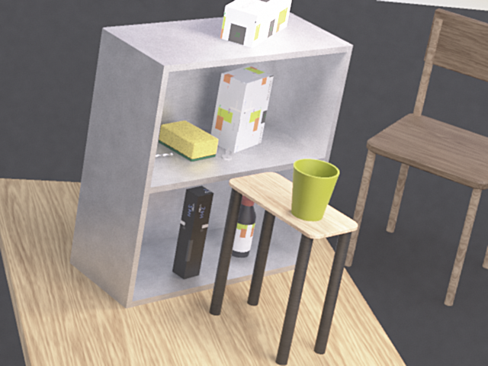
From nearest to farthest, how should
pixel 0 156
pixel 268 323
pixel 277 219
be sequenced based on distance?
pixel 268 323
pixel 277 219
pixel 0 156

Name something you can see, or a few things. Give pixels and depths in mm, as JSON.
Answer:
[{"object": "bottle", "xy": [244, 229], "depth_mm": 3336}]

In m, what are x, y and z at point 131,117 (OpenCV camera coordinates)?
(-0.221, -0.130, 2.990)

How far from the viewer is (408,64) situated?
7377 mm

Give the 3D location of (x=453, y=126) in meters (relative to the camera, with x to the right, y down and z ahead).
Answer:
(0.733, -0.196, 5.332)

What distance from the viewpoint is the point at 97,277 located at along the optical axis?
316.1cm

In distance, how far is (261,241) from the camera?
314.2 centimetres

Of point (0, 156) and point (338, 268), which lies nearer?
point (338, 268)

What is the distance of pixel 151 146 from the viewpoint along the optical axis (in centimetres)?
295.3

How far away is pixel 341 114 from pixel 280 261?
127.98 inches

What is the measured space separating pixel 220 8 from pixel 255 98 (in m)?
4.523

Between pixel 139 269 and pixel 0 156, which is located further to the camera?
pixel 0 156

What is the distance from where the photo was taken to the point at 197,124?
330.3cm

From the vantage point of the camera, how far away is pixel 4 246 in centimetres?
325.4

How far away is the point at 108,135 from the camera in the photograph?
3.059 meters

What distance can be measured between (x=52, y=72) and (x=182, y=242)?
11.077 ft

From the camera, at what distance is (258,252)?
315.4 cm

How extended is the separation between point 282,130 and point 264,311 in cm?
43.8
